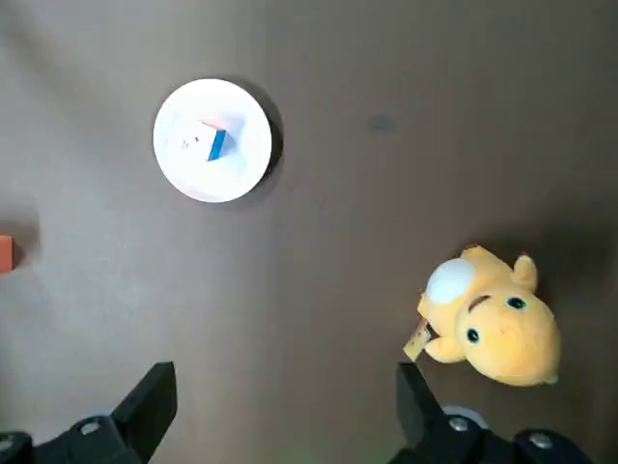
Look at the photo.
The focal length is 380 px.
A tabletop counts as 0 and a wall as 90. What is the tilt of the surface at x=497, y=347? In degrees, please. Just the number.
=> 39
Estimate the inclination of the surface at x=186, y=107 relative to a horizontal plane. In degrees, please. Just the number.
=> 10
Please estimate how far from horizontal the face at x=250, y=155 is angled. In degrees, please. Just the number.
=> 12
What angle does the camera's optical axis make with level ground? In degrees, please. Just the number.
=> 78
